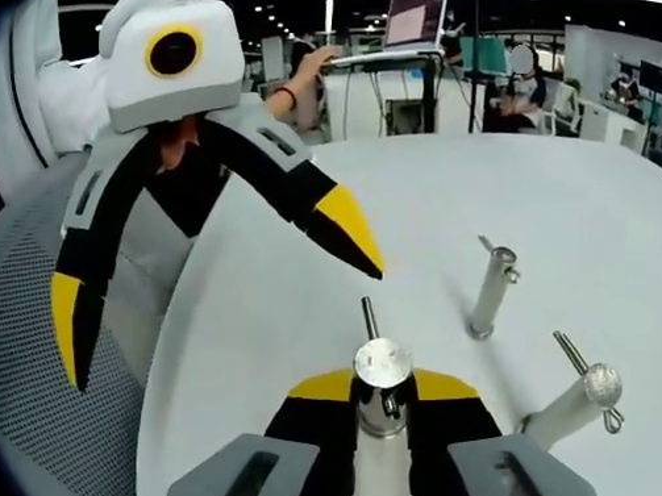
From the lens, point (152, 357) is about 18.6 cm away.
The estimated depth of point (495, 367) from the camera is 13.1 cm.
The distance from the camera to point (427, 34) is 48.0 cm.
